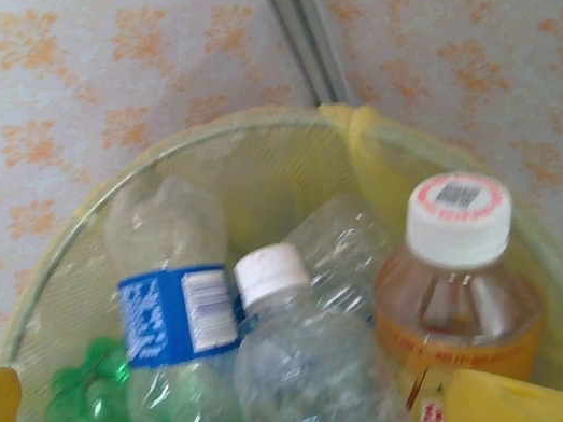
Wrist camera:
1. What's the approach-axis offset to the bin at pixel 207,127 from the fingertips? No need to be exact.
about 0.15 meters
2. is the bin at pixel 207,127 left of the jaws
yes
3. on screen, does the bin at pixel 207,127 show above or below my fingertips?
above
